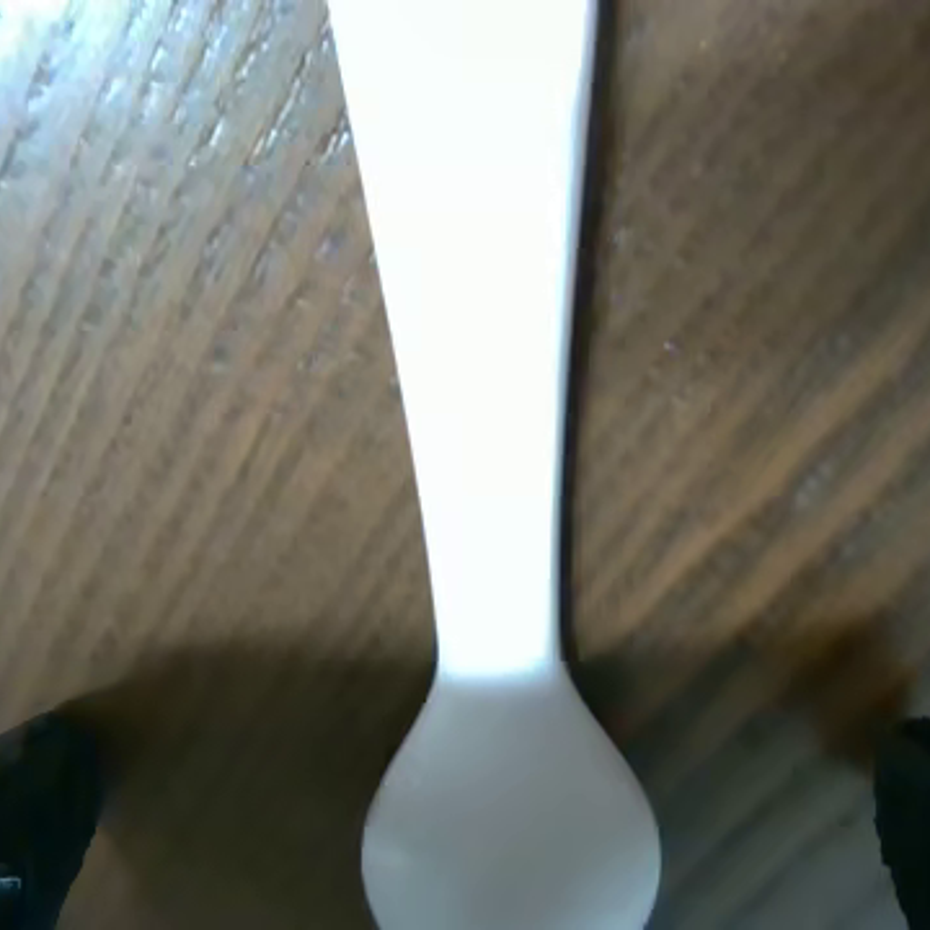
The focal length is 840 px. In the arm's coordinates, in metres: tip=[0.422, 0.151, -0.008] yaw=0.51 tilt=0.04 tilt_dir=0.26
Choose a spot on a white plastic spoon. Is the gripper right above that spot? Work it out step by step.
White plastic spoon: pixel (494, 466)
Where the gripper would land: (465, 763)
Gap right in the picture ≈ 0.002 m
Gap up in the picture ≈ 0.037 m
Picture right, in the arm's axes = (cos(yaw), sin(yaw)) = (cos(0.51), sin(0.51)) = (0.873, 0.488)
Picture up, in the arm's axes = (-sin(yaw), cos(yaw)) = (-0.488, 0.873)
Move = gap right × picture right + gap up × picture up = 0.002 × (0.873, 0.488) + 0.037 × (-0.488, 0.873) = (-0.016, 0.033) m
Target = tip + move = (0.422, 0.151) + (-0.016, 0.033) = (0.406, 0.184) m
Length of the move = √((-0.016)² + 0.033²) = 0.037 m
Lined up (within 0.02 m)? 0.037 ≥ 0.02, so no
